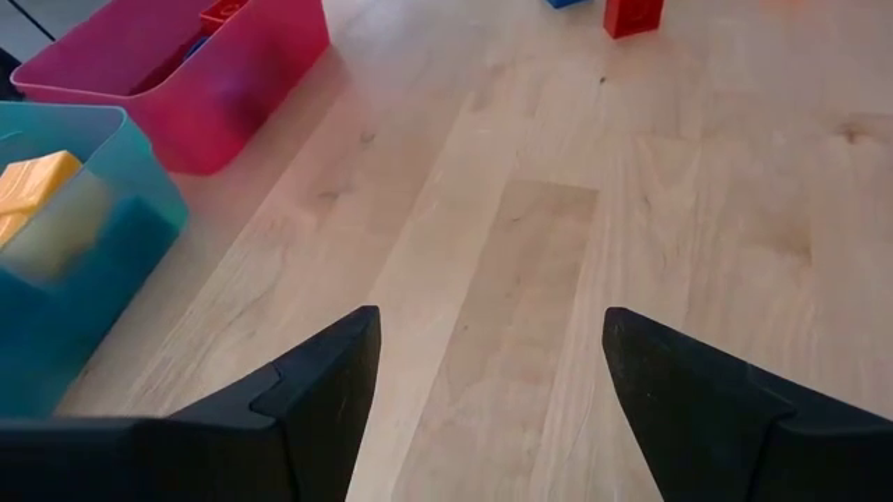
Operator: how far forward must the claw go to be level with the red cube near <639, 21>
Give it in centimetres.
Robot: 23.8 centimetres
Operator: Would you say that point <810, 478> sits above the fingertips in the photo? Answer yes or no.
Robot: no
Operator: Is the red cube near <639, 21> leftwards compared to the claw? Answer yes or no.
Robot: no
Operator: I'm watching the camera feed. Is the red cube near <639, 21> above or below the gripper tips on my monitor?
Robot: above
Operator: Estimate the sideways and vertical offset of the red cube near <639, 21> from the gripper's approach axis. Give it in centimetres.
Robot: 11.5 centimetres right and 10.0 centimetres up
